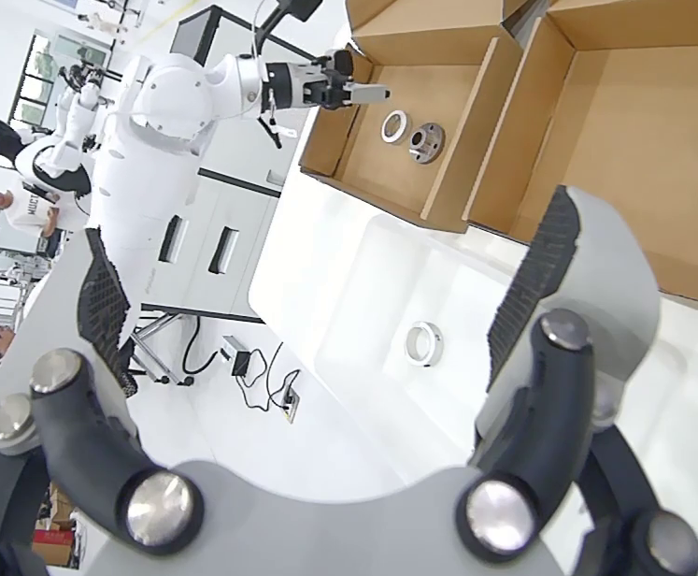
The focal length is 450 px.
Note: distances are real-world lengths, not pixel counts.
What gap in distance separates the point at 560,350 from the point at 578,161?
0.406 meters

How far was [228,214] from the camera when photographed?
3.614ft

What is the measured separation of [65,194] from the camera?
6.501 ft

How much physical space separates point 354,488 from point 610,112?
1618mm

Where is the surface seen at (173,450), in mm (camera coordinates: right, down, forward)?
(-1189, 1069, 3137)

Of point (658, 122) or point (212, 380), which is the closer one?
point (658, 122)

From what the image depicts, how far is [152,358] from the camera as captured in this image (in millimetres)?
3233

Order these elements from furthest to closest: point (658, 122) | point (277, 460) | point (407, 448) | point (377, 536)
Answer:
point (277, 460) > point (407, 448) > point (658, 122) > point (377, 536)

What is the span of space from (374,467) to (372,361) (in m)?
1.206

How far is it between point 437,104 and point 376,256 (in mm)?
232

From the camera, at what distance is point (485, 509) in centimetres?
5.9

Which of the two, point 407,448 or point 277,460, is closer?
point 407,448

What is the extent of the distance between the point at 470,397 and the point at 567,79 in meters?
0.340

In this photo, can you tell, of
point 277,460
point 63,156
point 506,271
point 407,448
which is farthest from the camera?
point 277,460

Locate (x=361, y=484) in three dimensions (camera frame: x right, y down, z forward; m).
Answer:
(0.028, 0.692, 1.713)

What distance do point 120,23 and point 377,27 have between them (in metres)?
5.765

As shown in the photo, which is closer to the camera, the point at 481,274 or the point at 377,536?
the point at 377,536

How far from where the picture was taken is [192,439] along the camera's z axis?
9.597ft

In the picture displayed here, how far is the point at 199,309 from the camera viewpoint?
116.4 cm

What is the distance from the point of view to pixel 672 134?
35.1 centimetres

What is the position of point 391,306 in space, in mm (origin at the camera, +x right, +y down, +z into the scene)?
(45, 23, 562)

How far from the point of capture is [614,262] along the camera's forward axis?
0.080 meters

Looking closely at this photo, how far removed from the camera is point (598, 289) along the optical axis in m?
0.079
